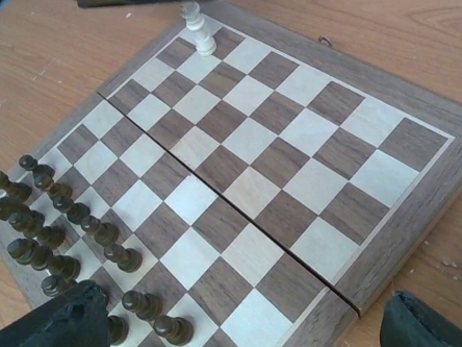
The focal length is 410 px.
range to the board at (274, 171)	27.5 centimeters.
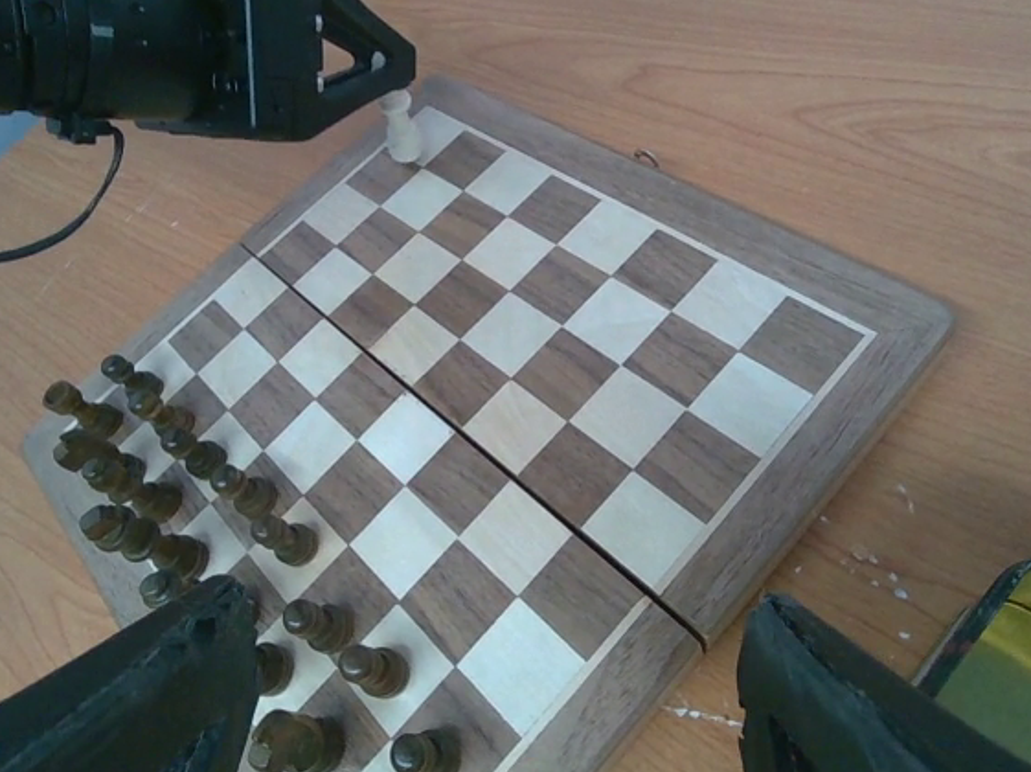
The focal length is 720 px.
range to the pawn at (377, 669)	22.0 centimeters.
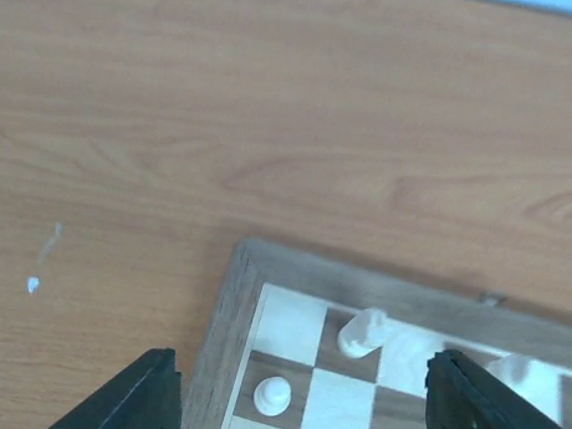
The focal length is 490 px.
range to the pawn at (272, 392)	20.7 centimeters.
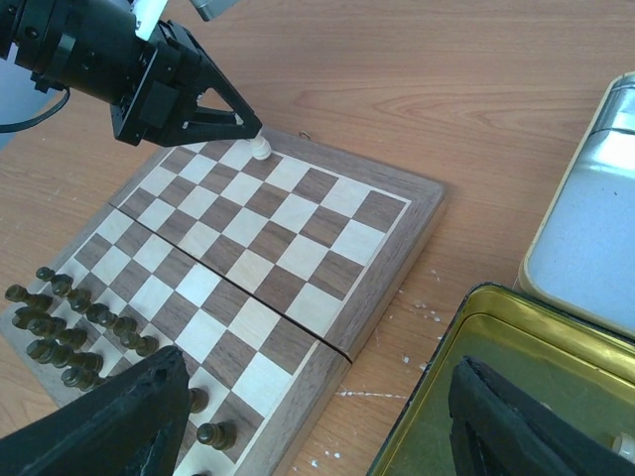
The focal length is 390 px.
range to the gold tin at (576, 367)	22.5 centimeters.
